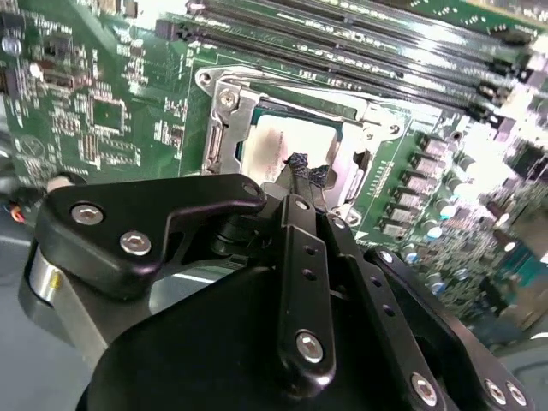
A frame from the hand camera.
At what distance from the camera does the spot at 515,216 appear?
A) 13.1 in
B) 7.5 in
B
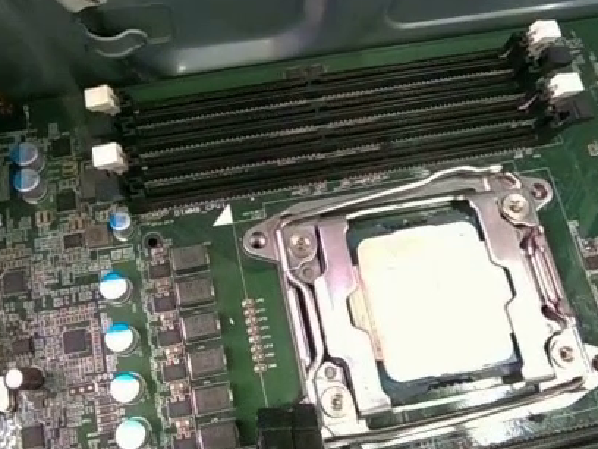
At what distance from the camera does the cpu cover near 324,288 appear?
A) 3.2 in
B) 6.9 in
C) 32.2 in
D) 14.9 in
B
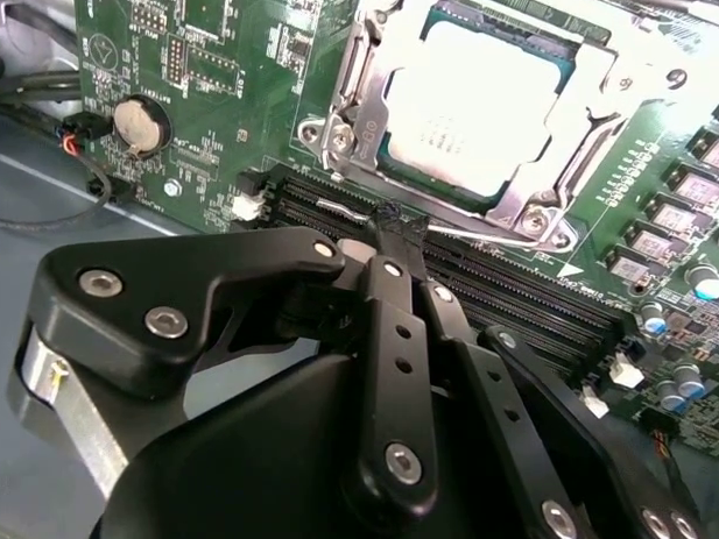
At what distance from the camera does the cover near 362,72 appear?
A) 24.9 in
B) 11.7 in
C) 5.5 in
C
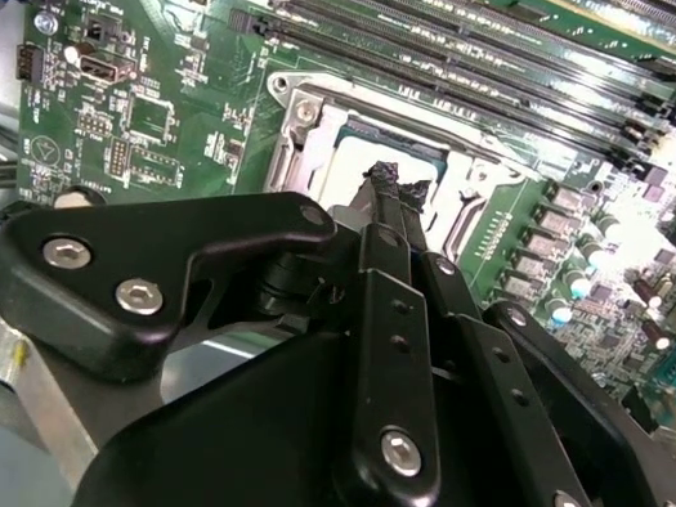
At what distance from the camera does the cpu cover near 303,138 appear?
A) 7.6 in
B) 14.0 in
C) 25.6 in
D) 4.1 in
A
